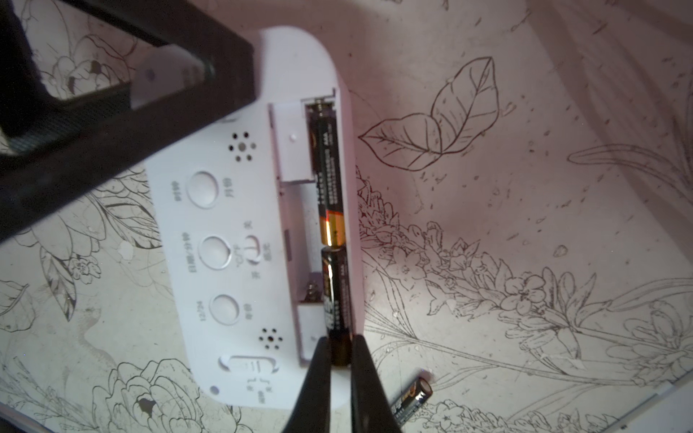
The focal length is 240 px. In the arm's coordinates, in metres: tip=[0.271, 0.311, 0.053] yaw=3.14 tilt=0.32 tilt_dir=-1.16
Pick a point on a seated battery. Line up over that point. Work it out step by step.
Seated battery: at (328, 169)
Going straight down, the gripper lands at: (352, 291)
Error right in the picture ≈ -0.005 m
Error up in the picture ≈ 0.065 m
Picture right, in the arm's axes = (cos(yaw), sin(yaw)) = (cos(3.14), sin(3.14)) = (-1.000, 0.002)
Picture up, in the arm's axes = (-sin(yaw), cos(yaw)) = (-0.002, -1.000)
Move = error right * picture right + error up * picture up = -0.005 * (-1.000, 0.002) + 0.065 * (-0.002, -1.000) = (0.005, -0.065) m
New position = tip + move = (0.271, 0.311) + (0.005, -0.065) = (0.276, 0.246) m
Distance to move = sqrt(0.005^2 + (-0.065)^2) = 0.065 m
Lined up before moving (within 0.02 m)? 0.065 >= 0.02, so no
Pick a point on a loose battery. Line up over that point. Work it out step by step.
Loose battery: at (410, 398)
Going straight down, the gripper lands at: (352, 291)
Error right in the picture ≈ 0.035 m
Error up in the picture ≈ -0.057 m
Picture right, in the arm's axes = (cos(yaw), sin(yaw)) = (cos(3.14), sin(3.14)) = (-1.000, 0.002)
Picture up, in the arm's axes = (-sin(yaw), cos(yaw)) = (-0.002, -1.000)
Move = error right * picture right + error up * picture up = 0.035 * (-1.000, 0.002) + (-0.057) * (-0.002, -1.000) = (-0.035, 0.057) m
New position = tip + move = (0.271, 0.311) + (-0.035, 0.057) = (0.236, 0.368) m
Distance to move = sqrt((-0.035)^2 + 0.057^2) = 0.067 m
Lined up before moving (within 0.02 m)? 0.067 >= 0.02, so no
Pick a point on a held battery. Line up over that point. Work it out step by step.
Held battery: at (337, 300)
Going straight down, the gripper lands at: (352, 291)
Error right in the picture ≈ -0.002 m
Error up in the picture ≈ 0.019 m, after correcting for the viewing angle (in raw pixels, the point is below the landing spot)
Picture right, in the arm's axes = (cos(yaw), sin(yaw)) = (cos(3.14), sin(3.14)) = (-1.000, 0.002)
Picture up, in the arm's axes = (-sin(yaw), cos(yaw)) = (-0.002, -1.000)
Move = error right * picture right + error up * picture up = -0.002 * (-1.000, 0.002) + 0.019 * (-0.002, -1.000) = (0.002, -0.019) m
New position = tip + move = (0.271, 0.311) + (0.002, -0.019) = (0.273, 0.292) m
Distance to move = sqrt(0.002^2 + (-0.019)^2) = 0.019 m
Lined up before moving (within 0.02 m)? 0.019 < 0.02, so yes
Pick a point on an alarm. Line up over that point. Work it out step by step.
Alarm: at (225, 224)
Going straight down, the gripper lands at: (352, 291)
Error right in the picture ≈ -0.044 m
Error up in the picture ≈ 0.047 m
Picture right, in the arm's axes = (cos(yaw), sin(yaw)) = (cos(3.14), sin(3.14)) = (-1.000, 0.002)
Picture up, in the arm's axes = (-sin(yaw), cos(yaw)) = (-0.002, -1.000)
Move = error right * picture right + error up * picture up = -0.044 * (-1.000, 0.002) + 0.047 * (-0.002, -1.000) = (0.044, -0.047) m
New position = tip + move = (0.271, 0.311) + (0.044, -0.047) = (0.315, 0.264) m
Distance to move = sqrt(0.044^2 + (-0.047)^2) = 0.064 m
Lined up before moving (within 0.02 m)? 0.064 >= 0.02, so no
